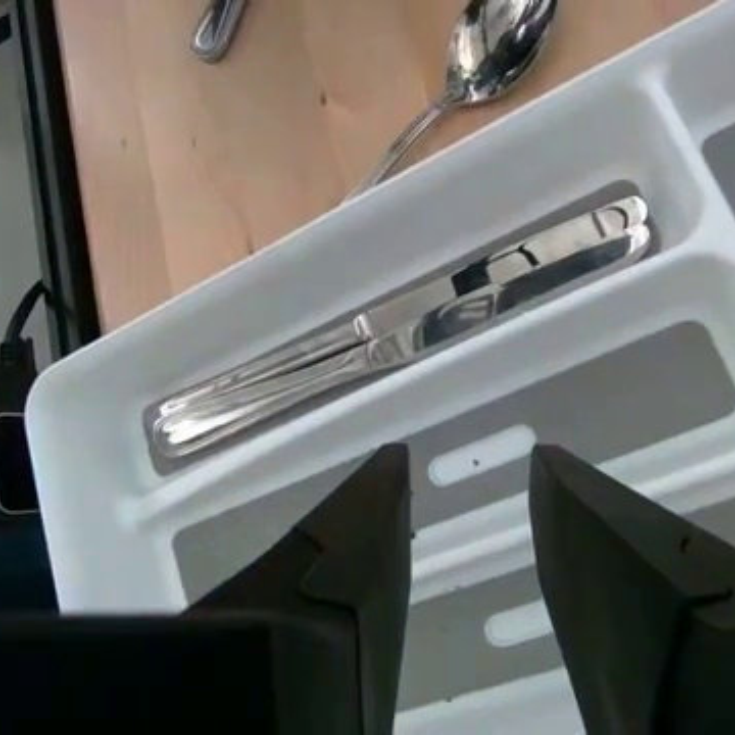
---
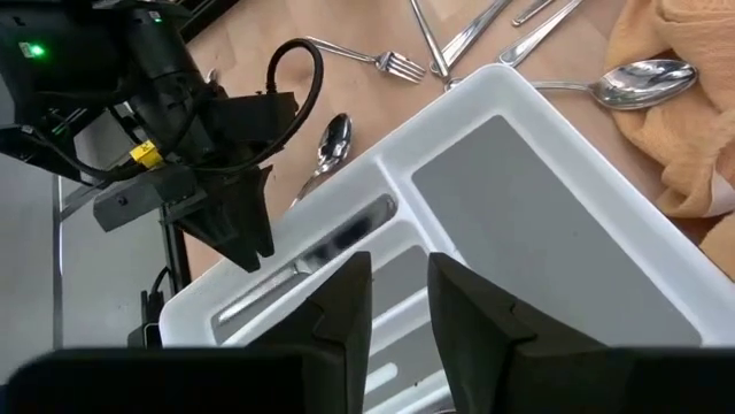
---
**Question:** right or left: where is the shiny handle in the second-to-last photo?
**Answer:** left

